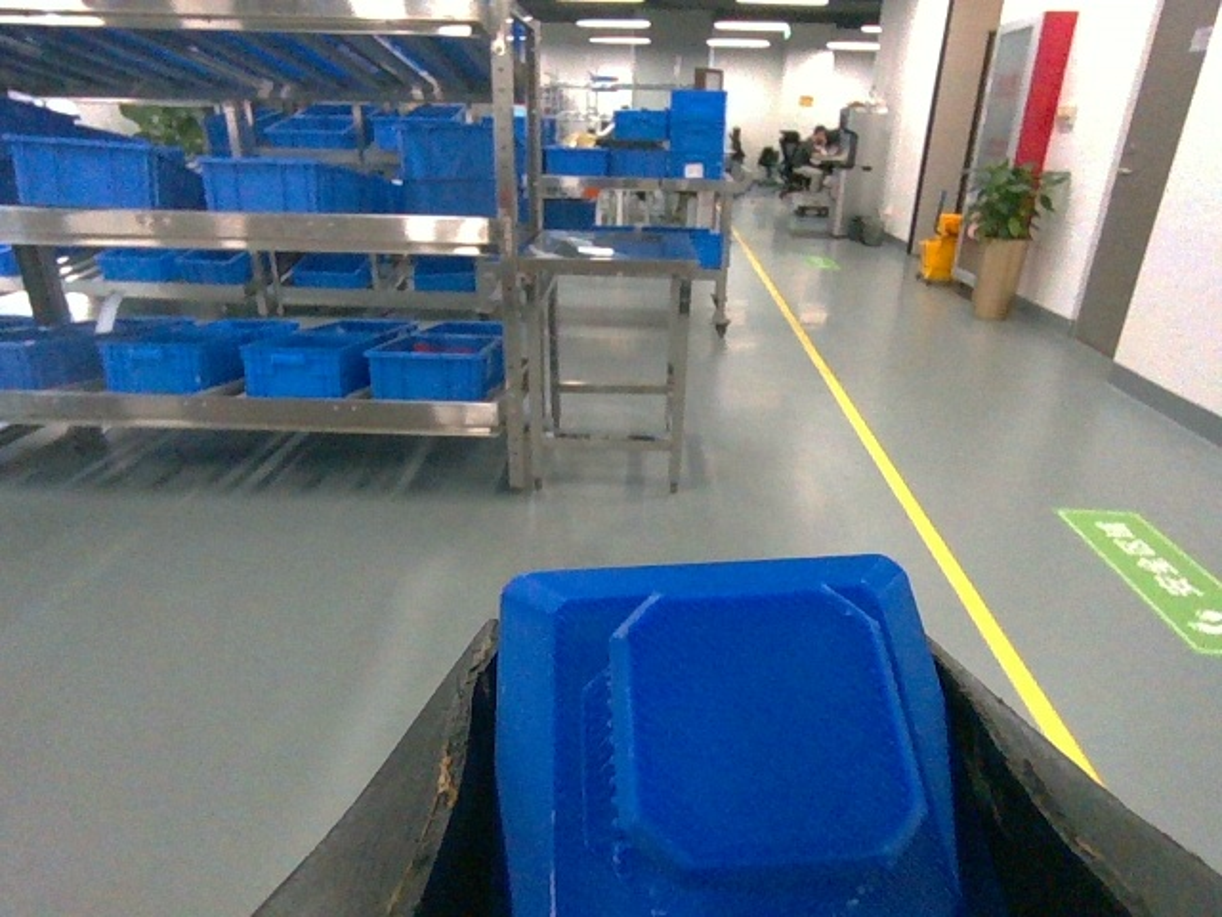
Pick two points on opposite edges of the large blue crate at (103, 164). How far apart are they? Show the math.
True size ≈ 17.1 cm
Opposite edges: (102, 206), (105, 139)
Size in pixels = √((105 - 102)² + (206 - 139)²) = 67 px
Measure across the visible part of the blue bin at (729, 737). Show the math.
True size ≈ 4.4 cm
Opposite edges: (497, 737), (948, 737)
Size in pixels = 948 - 497 = 451 px
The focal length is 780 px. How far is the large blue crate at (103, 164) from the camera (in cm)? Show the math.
Distance from the camera = focal length · true size / size in pixels = 780 · 17.1 / 67 = 199.1 cm
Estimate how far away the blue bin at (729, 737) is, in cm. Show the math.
Distance from the camera = focal length · true size / size in pixels = 780 · 4.4 / 451 = 7.6 cm
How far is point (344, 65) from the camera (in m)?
2.452
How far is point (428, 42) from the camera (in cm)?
216.6
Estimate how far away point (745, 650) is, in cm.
7.3
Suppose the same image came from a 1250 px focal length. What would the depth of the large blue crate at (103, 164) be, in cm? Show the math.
Distance from the camera = focal length · true size / size in pixels = 1250 · 17.1 / 67 = 319.0 cm
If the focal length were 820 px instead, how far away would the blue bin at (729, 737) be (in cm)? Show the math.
Distance from the camera = focal length · true size / size in pixels = 820 · 4.4 / 451 = 8.0 cm
